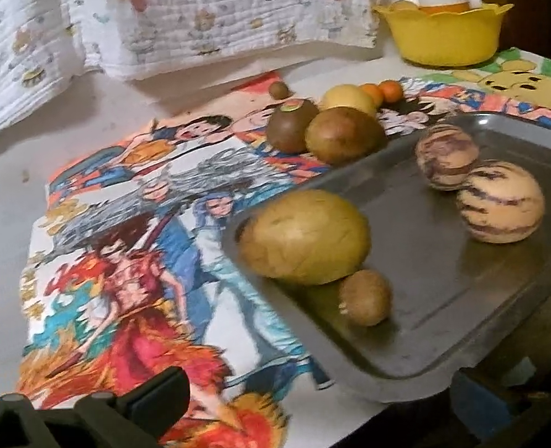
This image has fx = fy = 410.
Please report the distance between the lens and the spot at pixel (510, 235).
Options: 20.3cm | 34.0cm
20.3cm
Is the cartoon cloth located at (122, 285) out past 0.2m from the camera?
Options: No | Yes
Yes
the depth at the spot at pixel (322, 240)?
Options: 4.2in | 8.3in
8.3in
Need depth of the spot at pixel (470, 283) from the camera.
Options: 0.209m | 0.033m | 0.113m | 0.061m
0.209m
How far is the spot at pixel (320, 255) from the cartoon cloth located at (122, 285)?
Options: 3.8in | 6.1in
6.1in
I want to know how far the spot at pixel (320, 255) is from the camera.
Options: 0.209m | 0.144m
0.209m
